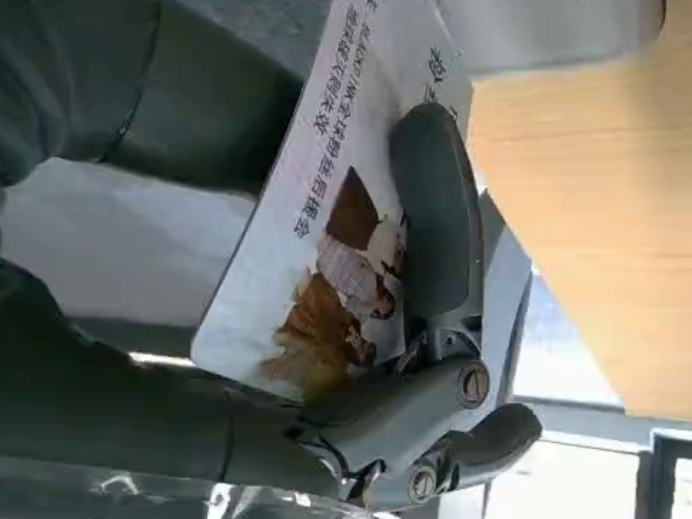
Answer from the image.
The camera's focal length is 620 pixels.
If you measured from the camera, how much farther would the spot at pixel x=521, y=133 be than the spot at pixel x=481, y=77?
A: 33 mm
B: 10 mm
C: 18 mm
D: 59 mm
D
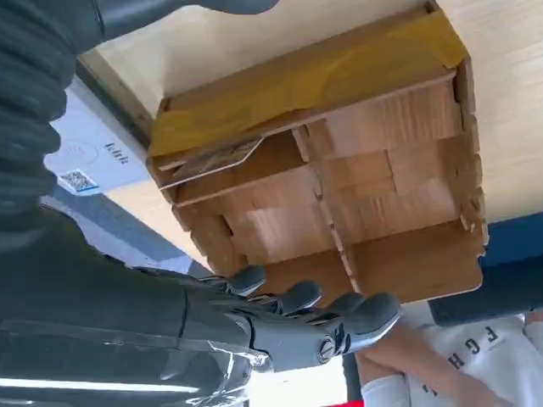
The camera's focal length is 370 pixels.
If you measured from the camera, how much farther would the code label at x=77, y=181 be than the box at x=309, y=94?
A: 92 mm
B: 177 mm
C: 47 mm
A
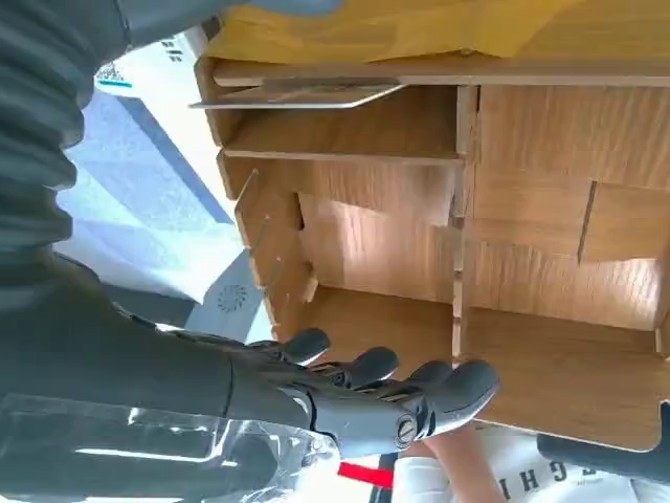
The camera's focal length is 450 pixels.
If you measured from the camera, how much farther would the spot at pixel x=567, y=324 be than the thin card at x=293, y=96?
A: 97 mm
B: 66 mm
A
